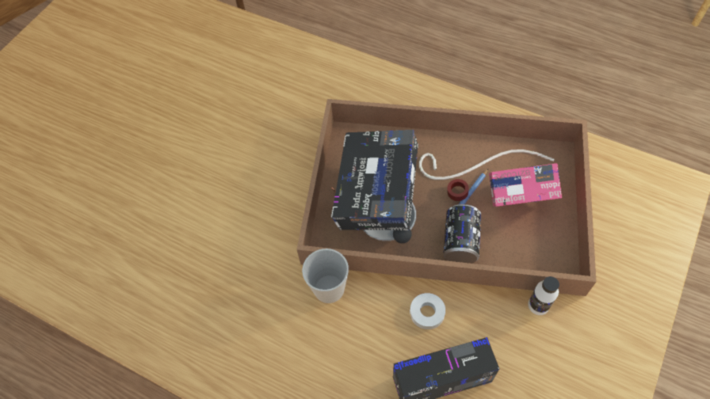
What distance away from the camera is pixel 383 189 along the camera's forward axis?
1301 mm

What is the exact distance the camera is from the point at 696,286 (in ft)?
6.785

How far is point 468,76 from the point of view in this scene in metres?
2.559

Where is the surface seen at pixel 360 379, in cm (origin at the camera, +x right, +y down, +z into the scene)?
(1.2, 35.3, 123.3)

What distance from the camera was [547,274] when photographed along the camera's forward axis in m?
1.249

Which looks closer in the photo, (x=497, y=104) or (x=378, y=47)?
(x=497, y=104)

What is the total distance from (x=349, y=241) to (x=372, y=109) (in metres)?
0.327

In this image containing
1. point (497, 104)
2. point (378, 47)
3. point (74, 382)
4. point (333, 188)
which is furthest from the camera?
point (378, 47)

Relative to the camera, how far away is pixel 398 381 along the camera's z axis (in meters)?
1.149

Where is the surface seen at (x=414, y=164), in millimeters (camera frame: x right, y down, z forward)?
(127, -76, 1359)

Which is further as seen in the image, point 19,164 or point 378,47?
point 378,47

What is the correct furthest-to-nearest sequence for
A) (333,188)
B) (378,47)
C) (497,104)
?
(378,47)
(497,104)
(333,188)

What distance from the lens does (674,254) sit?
134.1 cm

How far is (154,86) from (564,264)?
3.607 ft

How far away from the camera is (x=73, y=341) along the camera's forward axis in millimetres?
2055

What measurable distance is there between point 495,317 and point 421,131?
0.488 m

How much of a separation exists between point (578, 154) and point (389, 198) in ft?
1.563

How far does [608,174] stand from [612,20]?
59.46 inches

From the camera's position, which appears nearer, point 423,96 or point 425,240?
point 425,240

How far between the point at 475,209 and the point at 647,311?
0.402m

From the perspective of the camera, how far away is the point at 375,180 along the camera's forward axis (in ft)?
4.320

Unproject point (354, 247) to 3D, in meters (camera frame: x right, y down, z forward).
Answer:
(-0.001, 0.105, 1.376)

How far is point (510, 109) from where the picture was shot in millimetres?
1553
